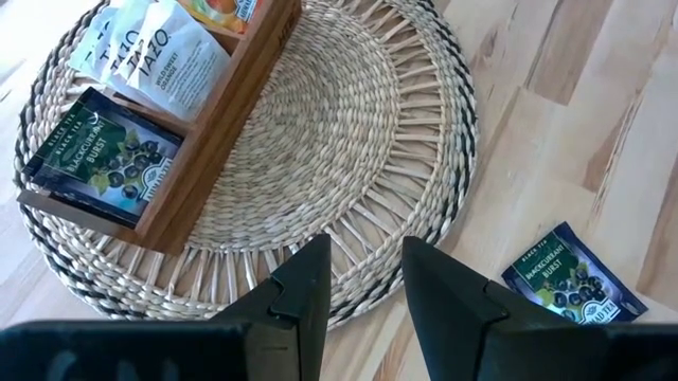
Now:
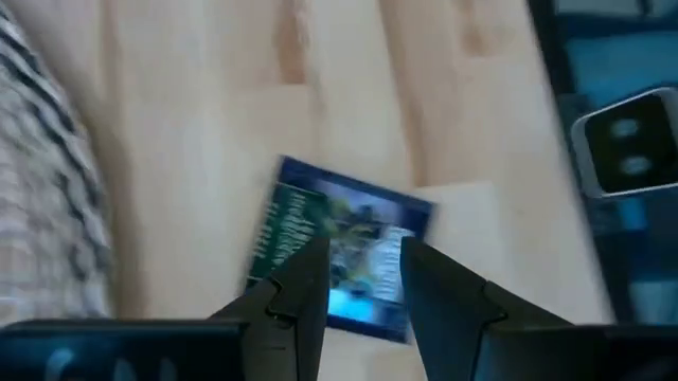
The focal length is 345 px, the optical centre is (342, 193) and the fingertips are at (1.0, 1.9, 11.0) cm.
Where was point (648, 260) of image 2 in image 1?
out of view
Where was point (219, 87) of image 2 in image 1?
[544, 171]
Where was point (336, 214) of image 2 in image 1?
[578, 270]
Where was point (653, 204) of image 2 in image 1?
out of view
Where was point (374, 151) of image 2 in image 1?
[617, 253]
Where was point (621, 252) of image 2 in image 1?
out of view
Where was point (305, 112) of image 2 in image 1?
[587, 207]
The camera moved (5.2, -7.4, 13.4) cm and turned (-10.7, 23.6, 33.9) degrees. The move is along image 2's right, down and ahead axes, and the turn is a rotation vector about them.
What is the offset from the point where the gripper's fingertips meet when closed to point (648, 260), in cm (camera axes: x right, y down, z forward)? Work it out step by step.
In image 1: out of view, so can't triangulate
Depth by eye ≈ 16.5 cm
Right of the camera ≈ 14.9 cm
Down from the camera ≈ 3.3 cm
Offset = (right, down, depth) − fingertips = (14.9, 3.3, 16.5) − (1.0, 1.9, 11.0) = (13.9, 1.4, 5.5) cm
Is that point where the fingertips would close? no
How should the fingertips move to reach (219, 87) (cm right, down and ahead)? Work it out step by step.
In image 1: (544, 171)
Lens distortion: small
Corrected for the turn = (544, 171) rotated by (10.7, -23.6, -33.9) degrees = (336, 51)
Disparity in x = 336 − 219 = 117 px
Pixels from centre = 336 − 342 = -6 px
Depth = (focal length × move right − pixels from centre × move ahead) / disparity = (345 × 5.2 − (-6) × 13.4) / 117 = (1794 − (-80.4)) / 117 = 1874.4 / 117 = 16.0 cm
Right of the camera = (x − centre x) × depth / focal length = (219 − 342) × 16.0 / 345 = -5.7 cm
Down from the camera = (y − centre y) × depth / focal length = (87 − 193) × 16.0 / 345 = -4.9 cm
Offset = (right, down, depth) − fingertips = (-5.7, -4.9, 16.0) − (1.0, 1.9, 11.0) = (-6.7, -6.8, 5.0) cm
Is that point where the fingertips would close? no
